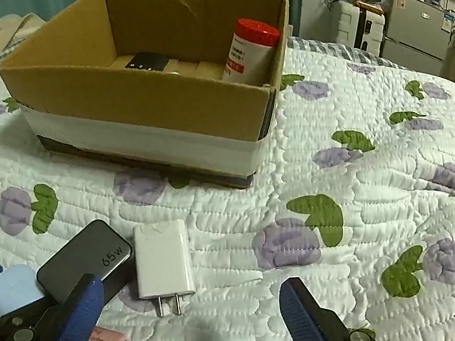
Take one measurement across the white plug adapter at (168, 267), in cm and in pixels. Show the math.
True span: about 3.9 cm
Endpoints: (136, 272), (191, 265)
Span in the image = sqrt((191 - 136)^2 + (272 - 265)^2) = 55 px
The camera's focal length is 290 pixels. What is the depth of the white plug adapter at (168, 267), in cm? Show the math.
Distance from the camera = focal length * true span / span in the image = 290 * 3.9 / 55 = 20.6 cm
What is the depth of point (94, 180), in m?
0.24
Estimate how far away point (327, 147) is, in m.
0.25
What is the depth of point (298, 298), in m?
0.09
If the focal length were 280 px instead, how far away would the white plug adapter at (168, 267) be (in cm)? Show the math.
Distance from the camera = focal length * true span / span in the image = 280 * 3.9 / 55 = 19.9 cm
